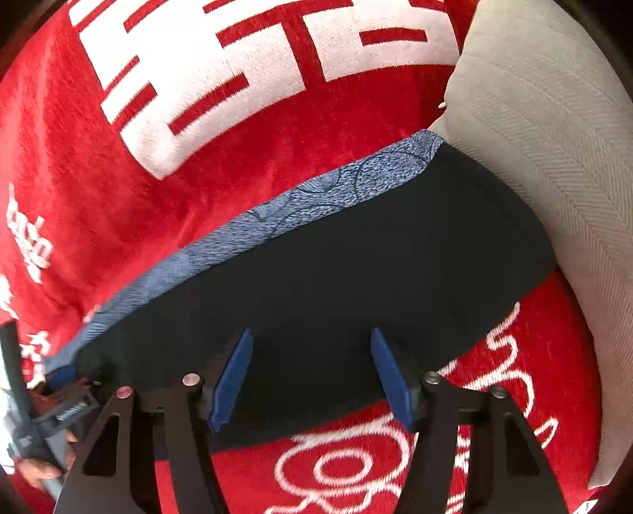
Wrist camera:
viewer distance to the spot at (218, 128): 18 cm
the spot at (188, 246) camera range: 19 cm
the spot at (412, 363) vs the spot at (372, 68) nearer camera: the spot at (412, 363)
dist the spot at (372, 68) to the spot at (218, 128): 15 cm
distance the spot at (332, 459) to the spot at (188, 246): 20 cm
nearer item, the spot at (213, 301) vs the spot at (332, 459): the spot at (332, 459)
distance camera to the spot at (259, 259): 18 cm
